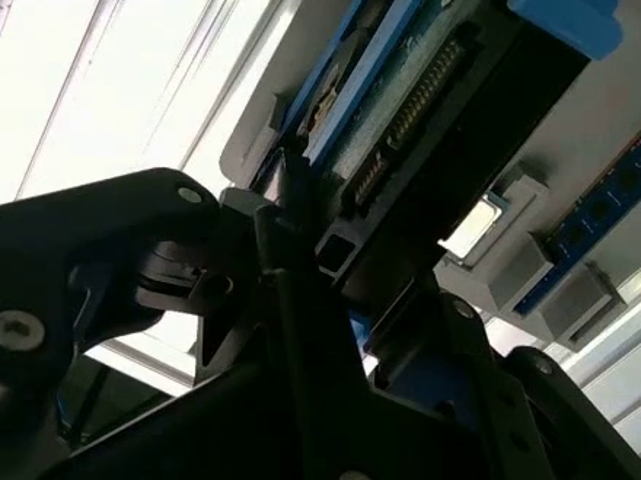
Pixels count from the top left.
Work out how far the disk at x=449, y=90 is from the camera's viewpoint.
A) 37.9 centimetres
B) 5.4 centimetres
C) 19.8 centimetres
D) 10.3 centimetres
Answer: D) 10.3 centimetres
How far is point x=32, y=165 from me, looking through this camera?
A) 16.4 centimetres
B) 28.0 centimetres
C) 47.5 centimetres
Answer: B) 28.0 centimetres
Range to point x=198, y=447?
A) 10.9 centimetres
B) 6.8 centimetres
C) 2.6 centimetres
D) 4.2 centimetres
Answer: B) 6.8 centimetres
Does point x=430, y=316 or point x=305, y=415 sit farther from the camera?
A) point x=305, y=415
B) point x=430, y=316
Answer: B) point x=430, y=316
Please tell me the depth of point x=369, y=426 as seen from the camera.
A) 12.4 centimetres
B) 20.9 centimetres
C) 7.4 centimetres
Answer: C) 7.4 centimetres
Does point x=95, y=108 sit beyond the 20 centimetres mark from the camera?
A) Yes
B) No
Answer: A) Yes
